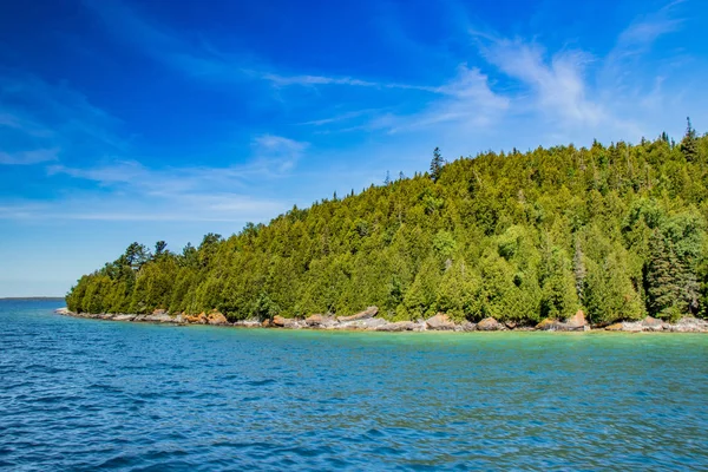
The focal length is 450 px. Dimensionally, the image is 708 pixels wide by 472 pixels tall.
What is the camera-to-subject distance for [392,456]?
17594 millimetres

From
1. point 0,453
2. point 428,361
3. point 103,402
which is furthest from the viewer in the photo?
point 428,361

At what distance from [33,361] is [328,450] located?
4194 centimetres

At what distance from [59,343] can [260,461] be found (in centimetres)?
6454

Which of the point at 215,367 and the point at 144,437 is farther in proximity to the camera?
the point at 215,367

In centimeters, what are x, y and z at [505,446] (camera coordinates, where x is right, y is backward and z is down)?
(628, -1872, 873)

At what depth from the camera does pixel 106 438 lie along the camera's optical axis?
20.0 m

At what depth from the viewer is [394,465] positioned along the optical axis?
54.2 ft

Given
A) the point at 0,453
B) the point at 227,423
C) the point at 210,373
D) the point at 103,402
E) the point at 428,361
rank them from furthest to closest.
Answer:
1. the point at 428,361
2. the point at 210,373
3. the point at 103,402
4. the point at 227,423
5. the point at 0,453

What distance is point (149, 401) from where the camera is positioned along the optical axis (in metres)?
27.6

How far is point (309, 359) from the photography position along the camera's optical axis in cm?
5081

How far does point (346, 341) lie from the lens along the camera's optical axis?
3046 inches

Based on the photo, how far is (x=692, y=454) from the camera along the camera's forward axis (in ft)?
58.7

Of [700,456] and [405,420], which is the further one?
[405,420]

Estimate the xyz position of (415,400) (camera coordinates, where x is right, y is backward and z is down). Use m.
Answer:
(3.83, -27.92, 10.17)

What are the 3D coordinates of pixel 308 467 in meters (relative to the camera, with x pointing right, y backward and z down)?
(-1.65, -16.38, 8.40)

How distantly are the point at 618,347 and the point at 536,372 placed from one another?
98.6 feet

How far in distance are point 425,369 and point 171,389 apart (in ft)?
71.8

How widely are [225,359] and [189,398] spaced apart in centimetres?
2317

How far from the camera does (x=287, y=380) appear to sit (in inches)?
1407

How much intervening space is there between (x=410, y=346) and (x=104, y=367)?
41.1m

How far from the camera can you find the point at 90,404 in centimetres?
2688
